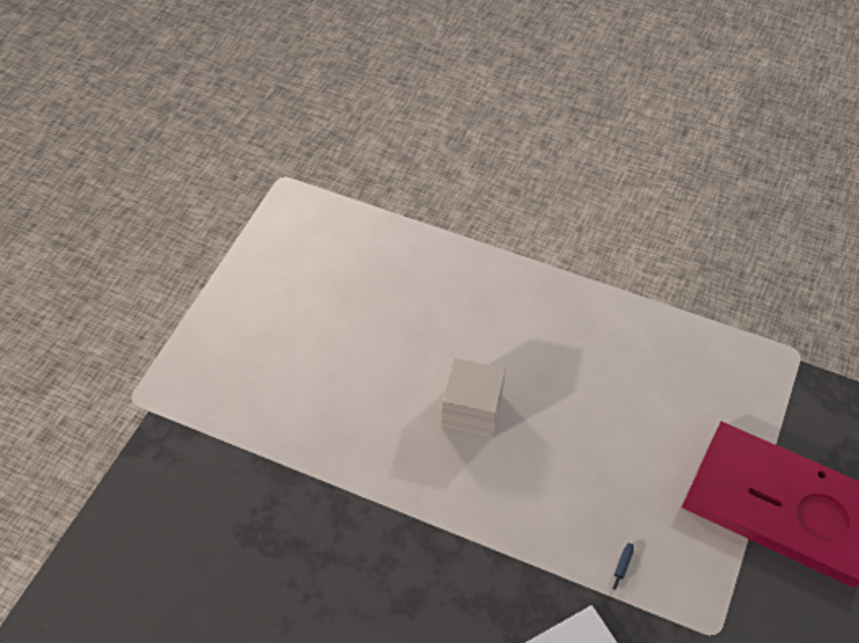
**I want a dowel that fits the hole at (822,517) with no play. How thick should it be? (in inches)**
2 inches

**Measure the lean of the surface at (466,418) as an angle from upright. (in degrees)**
0°

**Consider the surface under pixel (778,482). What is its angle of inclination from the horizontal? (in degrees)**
0°

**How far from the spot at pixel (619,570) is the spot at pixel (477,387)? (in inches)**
9 inches

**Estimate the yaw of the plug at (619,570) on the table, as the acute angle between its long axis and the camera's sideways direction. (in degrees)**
66°

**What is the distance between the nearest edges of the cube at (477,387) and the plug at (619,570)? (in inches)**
7 inches

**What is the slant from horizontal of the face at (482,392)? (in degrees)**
0°

